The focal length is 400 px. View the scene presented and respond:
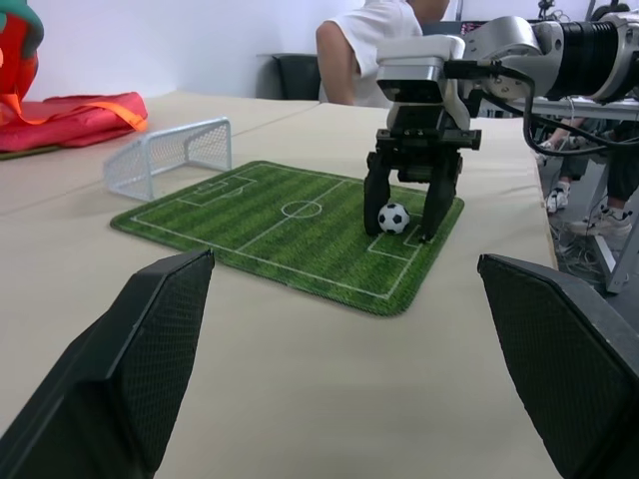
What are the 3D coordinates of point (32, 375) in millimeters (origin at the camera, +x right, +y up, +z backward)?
(-123, -58, -167)

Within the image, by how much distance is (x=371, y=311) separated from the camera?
20.5 centimetres

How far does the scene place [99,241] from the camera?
0.277 m

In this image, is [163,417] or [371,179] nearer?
[163,417]

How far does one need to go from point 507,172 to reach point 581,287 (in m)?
0.400

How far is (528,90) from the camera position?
0.308m

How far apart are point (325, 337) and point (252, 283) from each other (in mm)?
62

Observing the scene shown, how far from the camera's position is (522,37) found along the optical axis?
1.006 ft

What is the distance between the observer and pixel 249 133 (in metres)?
0.573

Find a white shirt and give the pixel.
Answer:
(369, 51)

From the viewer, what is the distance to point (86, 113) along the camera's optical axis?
50.6 cm

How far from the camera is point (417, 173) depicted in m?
0.303

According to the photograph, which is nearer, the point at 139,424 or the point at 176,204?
the point at 139,424

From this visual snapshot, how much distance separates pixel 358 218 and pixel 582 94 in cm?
22.0

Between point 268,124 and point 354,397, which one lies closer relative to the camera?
point 354,397

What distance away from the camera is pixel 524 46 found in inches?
11.99

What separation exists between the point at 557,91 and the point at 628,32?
5.7cm

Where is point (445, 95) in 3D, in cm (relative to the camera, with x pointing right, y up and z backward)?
(8.7, 10.0, -26.9)
